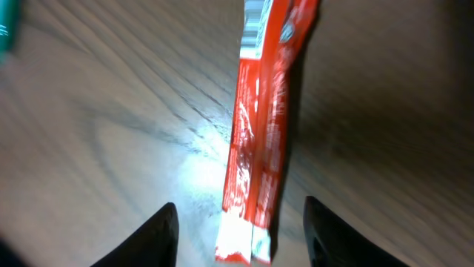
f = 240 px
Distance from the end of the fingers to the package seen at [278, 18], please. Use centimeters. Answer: 8.5
